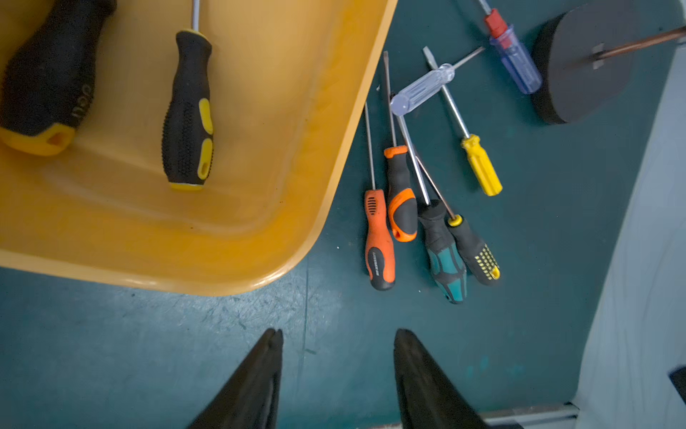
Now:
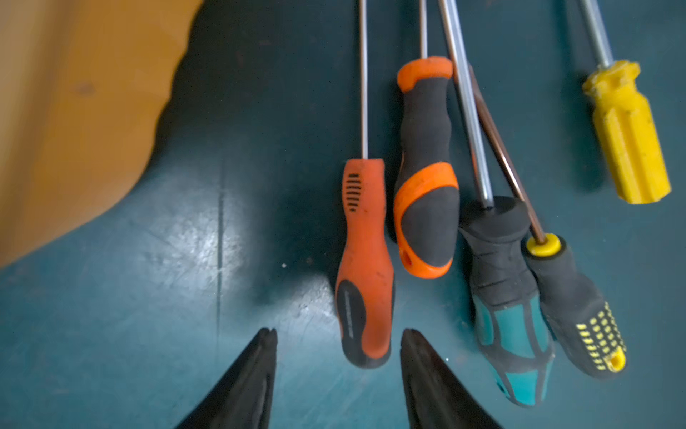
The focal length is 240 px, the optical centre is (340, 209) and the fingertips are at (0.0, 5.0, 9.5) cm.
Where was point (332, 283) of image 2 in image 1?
[363, 253]
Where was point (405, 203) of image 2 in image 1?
[394, 208]
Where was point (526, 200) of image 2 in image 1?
[444, 200]
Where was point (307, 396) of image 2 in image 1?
[356, 315]
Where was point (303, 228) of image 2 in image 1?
[345, 227]
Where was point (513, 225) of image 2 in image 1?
[439, 211]
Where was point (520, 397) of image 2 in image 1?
[455, 297]
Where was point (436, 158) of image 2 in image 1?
[405, 186]
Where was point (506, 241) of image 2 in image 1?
[437, 219]
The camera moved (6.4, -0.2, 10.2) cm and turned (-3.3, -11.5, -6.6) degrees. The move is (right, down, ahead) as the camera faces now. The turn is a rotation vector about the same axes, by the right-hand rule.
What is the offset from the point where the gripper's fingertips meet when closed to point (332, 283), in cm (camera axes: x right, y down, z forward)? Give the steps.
In image 1: (363, 253)
Lens distortion: small
With the camera's turn undone = (363, 253) rotated by (3.3, 11.5, 6.6) degrees = (408, 245)
Disparity in x = 408 - 332 = 76 px
Pixels from centre = 408 - 340 = 68 px
Depth = (focal length × move right - pixels from centre × move ahead) / disparity = (240 × 6.4 - 68 × 10.2) / 76 = (1536 - 693.6) / 76 = 842.4 / 76 = 11.1 cm
Right of the camera ≈ -0.4 cm
Down from the camera ≈ 3.2 cm
Offset = (right, down, depth) - fingertips = (-0.4, 3.2, 11.1) - (0.0, 5.0, 9.5) = (-0.4, -1.8, 1.6) cm
Between the fingers? no
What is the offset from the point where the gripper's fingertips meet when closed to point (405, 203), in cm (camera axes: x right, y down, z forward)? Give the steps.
In image 1: (394, 208)
Lens distortion: small
With the camera's turn undone = (394, 208) rotated by (3.3, 11.5, 6.6) degrees = (448, 203)
Disparity in x = 448 - 405 = 43 px
Pixels from centre = 448 - 340 = 108 px
Depth = (focal length × move right - pixels from centre × move ahead) / disparity = (240 × 6.4 - 108 × 10.2) / 43 = (1536 - 1101.6) / 43 = 434.4 / 43 = 10.1 cm
Right of the camera = (x - centre x) × depth / focal length = (405 - 340) × 10.1 / 240 = 2.7 cm
Down from the camera = (y - centre y) × depth / focal length = (203 - 209) × 10.1 / 240 = -0.3 cm
Offset = (right, down, depth) - fingertips = (2.7, -0.3, 10.1) - (0.0, 5.0, 9.5) = (2.7, -5.3, 0.6) cm
Between the fingers? no
